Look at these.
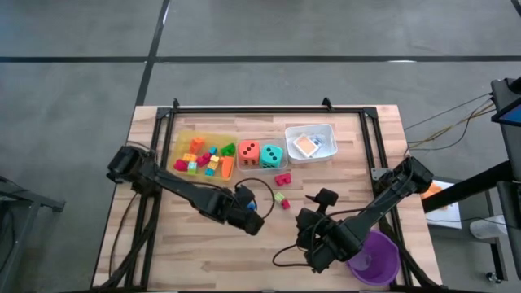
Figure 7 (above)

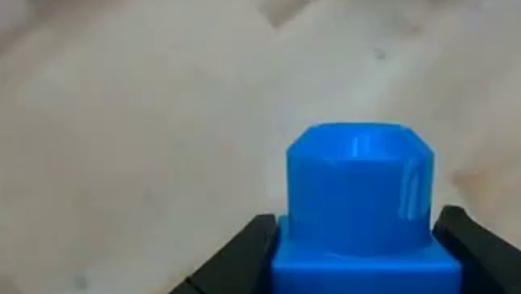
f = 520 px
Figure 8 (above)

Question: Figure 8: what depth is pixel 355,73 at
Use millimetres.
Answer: About 204 mm

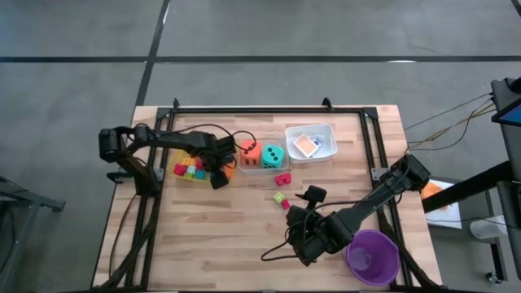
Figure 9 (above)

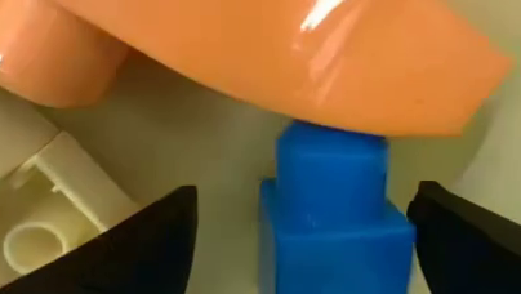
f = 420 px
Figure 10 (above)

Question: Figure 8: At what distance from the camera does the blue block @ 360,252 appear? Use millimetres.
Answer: About 85 mm

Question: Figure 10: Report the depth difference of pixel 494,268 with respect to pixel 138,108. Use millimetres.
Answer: About -36 mm

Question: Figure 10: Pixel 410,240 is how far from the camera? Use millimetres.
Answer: About 89 mm

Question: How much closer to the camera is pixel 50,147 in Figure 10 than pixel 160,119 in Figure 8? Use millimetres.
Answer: 106 mm

